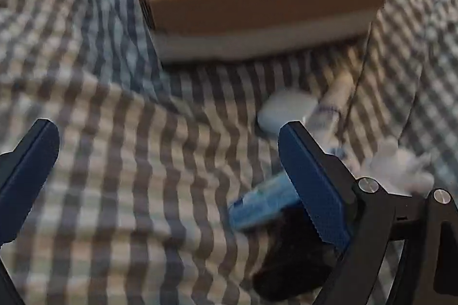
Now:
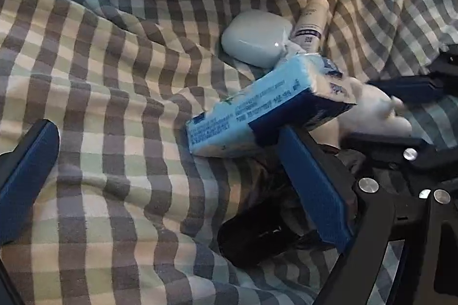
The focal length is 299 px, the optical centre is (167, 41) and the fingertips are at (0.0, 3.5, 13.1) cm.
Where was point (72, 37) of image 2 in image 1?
[135, 123]
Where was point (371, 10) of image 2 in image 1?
[392, 79]
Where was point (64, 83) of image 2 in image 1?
[131, 163]
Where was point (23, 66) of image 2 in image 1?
[99, 148]
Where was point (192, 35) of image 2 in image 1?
[232, 115]
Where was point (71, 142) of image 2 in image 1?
[140, 204]
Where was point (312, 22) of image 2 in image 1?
[334, 102]
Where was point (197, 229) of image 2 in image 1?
[230, 270]
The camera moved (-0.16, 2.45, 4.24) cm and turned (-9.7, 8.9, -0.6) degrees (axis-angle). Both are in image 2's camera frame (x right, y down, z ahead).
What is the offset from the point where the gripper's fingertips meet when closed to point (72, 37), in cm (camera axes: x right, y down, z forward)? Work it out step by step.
In image 1: (135, 123)
Lens distortion: too large to triangulate
Depth by eye ≈ 16.6 cm
Right of the camera = (x − centre x) × depth / focal length = (72 − 167) × 16.6 / 299 = -5.3 cm
Down from the camera = (y − centre y) × depth / focal length = (37 − 41) × 16.6 / 299 = -0.2 cm
Offset = (right, down, depth) − fingertips = (-5.3, -0.2, 16.6) − (0.0, 3.5, 13.1) = (-5.3, -3.7, 3.5) cm
Between the fingers? no
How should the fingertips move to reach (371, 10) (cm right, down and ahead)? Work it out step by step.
In image 1: (392, 79)
Lens distortion: too large to triangulate
Depth by eye ≈ 21.9 cm
Right of the camera ≈ 18.1 cm
Down from the camera ≈ -2.8 cm
Offset = (right, down, depth) − fingertips = (18.1, -2.8, 21.9) − (0.0, 3.5, 13.1) = (18.1, -6.3, 8.8) cm
Between the fingers? no
